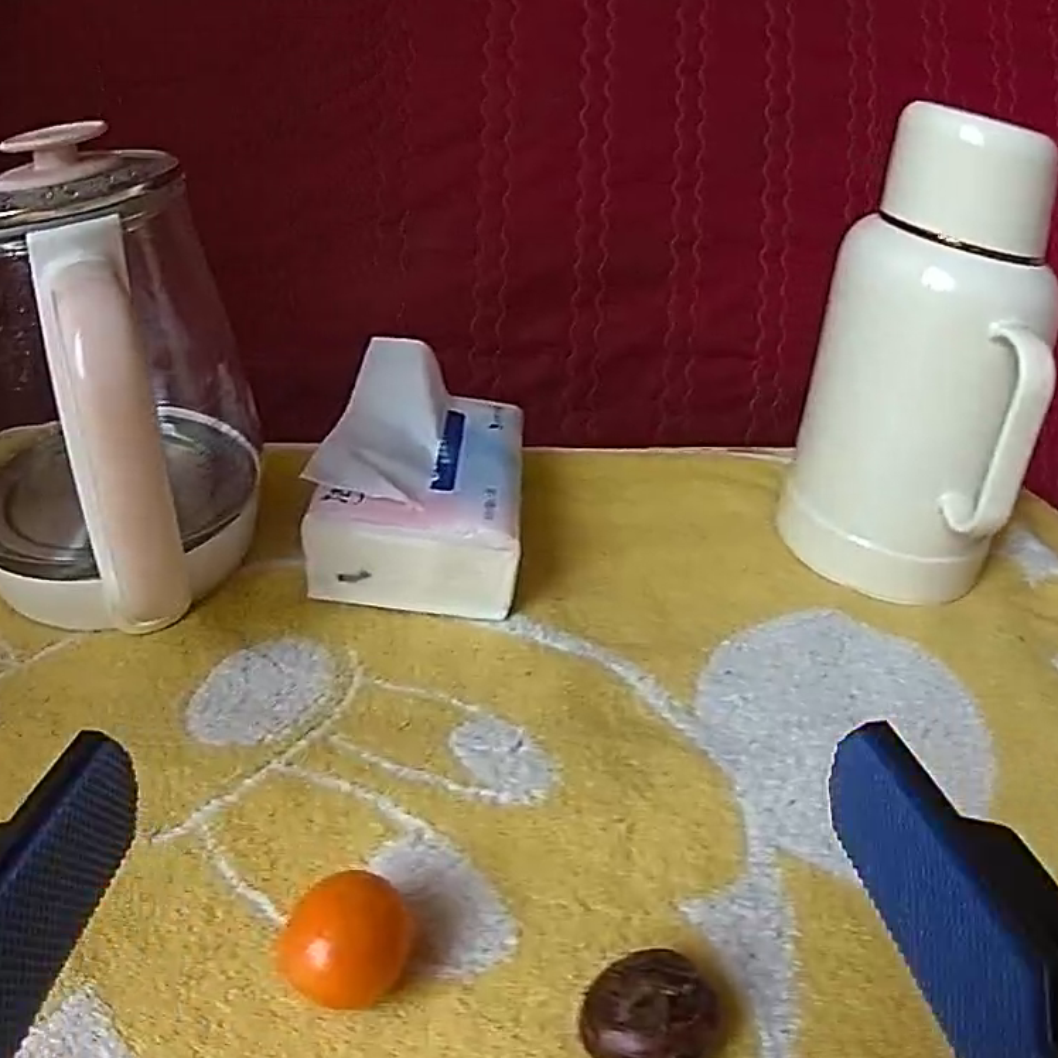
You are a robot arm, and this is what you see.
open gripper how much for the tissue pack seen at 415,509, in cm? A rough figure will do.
10
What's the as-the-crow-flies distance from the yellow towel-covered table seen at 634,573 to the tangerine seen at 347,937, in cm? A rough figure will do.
25
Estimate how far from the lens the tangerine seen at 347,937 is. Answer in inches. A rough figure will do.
8
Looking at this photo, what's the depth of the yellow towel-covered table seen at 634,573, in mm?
423
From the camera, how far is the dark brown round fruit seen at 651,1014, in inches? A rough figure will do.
8
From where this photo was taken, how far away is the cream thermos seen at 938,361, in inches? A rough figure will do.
14
